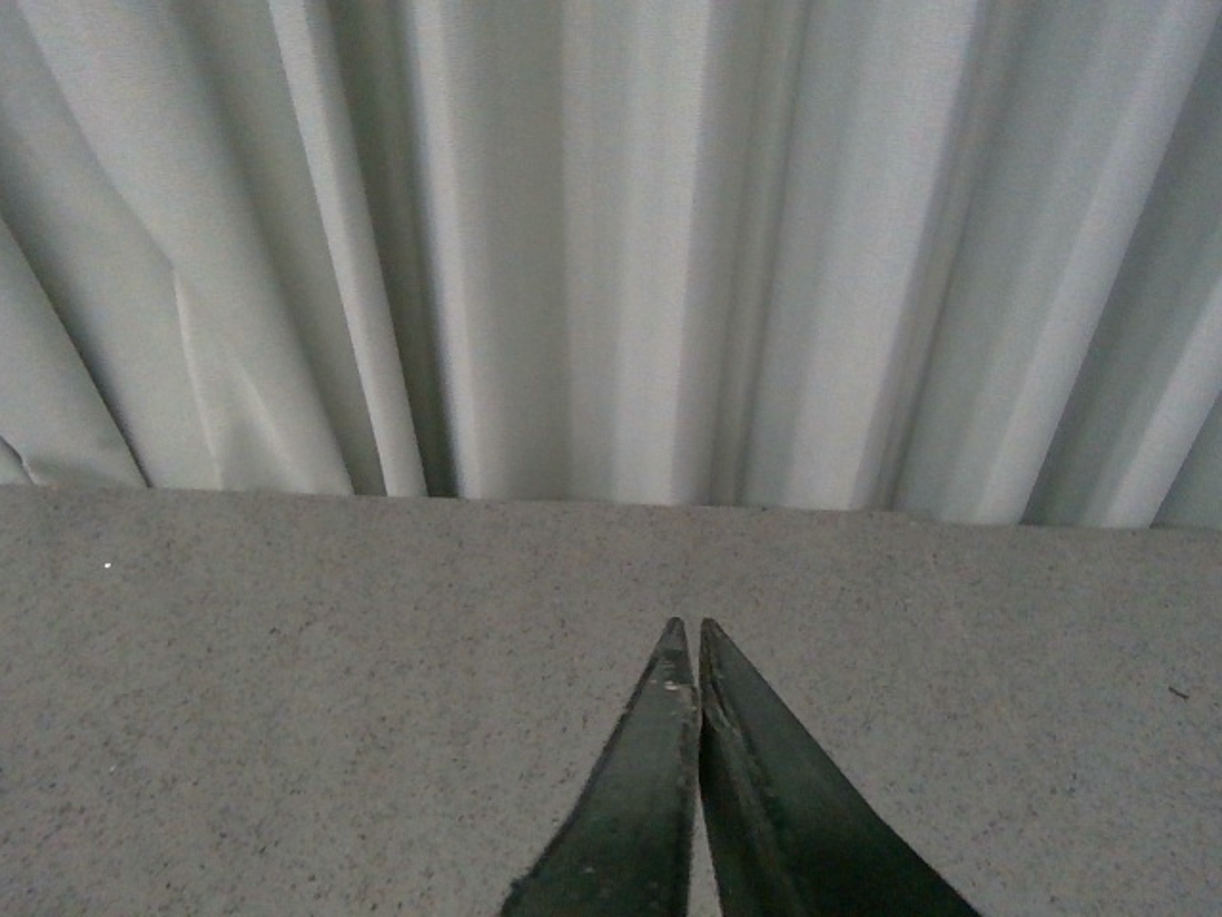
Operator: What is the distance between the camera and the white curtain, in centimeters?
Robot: 47.8
